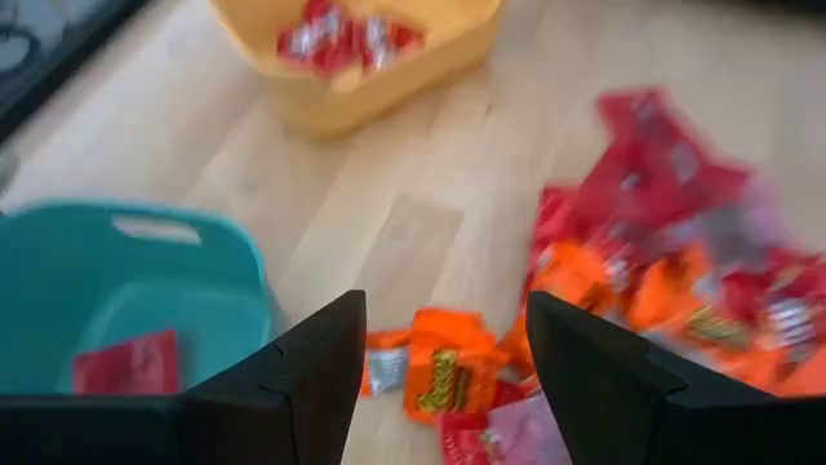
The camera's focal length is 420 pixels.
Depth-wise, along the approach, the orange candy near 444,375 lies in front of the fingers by 3.0 inches.
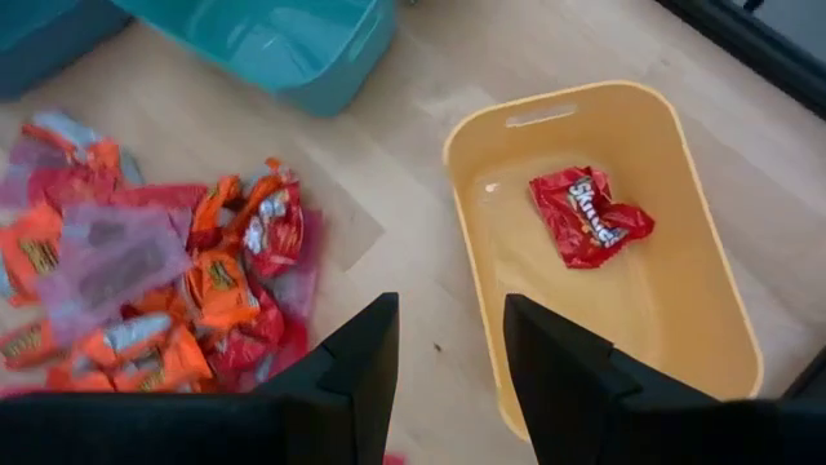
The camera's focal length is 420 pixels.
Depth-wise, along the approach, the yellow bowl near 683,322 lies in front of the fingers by 5.6 inches.
